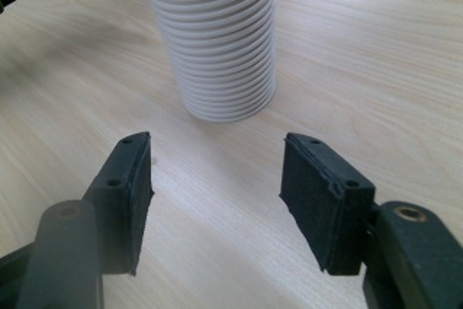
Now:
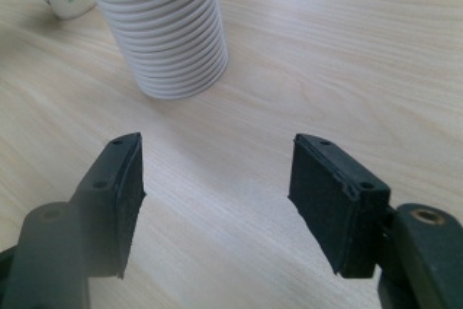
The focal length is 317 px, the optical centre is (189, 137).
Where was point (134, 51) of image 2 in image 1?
[189, 74]
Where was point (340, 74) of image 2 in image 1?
[391, 111]
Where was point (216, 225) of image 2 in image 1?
[267, 255]
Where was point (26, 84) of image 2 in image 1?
[71, 94]
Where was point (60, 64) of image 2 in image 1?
[104, 77]
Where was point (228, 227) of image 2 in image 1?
[279, 258]
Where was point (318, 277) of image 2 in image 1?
out of view
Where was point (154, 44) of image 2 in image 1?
[212, 69]
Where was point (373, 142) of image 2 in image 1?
[429, 184]
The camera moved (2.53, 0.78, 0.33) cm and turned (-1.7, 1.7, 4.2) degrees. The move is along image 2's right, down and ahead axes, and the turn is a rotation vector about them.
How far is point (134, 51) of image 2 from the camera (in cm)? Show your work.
Same point in image 1: (189, 74)
Lens distortion: small
With the camera's turn undone = (189, 74) rotated by (1.7, -1.7, -4.2) degrees = (175, 65)
Parallax in x = 175 - 134 = 41 px
Pixels from centre = 175 - 189 = -14 px
Depth = (focal length × move right - pixels from centre × move ahead) / parallax = (317 × 2.53 - (-14) × 0.33) / 41 = (802.01 - (-4.62)) / 41 = 806.63 / 41 = 19.7 cm
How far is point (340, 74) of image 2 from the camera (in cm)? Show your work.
Same point in image 1: (391, 111)
Lens distortion: small
With the camera's turn undone = (391, 111) rotated by (1.7, -1.7, -4.2) degrees = (376, 88)
Parallax in x = 376 - 340 = 36 px
Pixels from centre = 376 - 189 = 187 px
Depth = (focal length × move right - pixels from centre × move ahead) / parallax = (317 × 2.53 - 187 × 0.33) / 36 = (802.01 - 61.71) / 36 = 740.3 / 36 = 20.6 cm
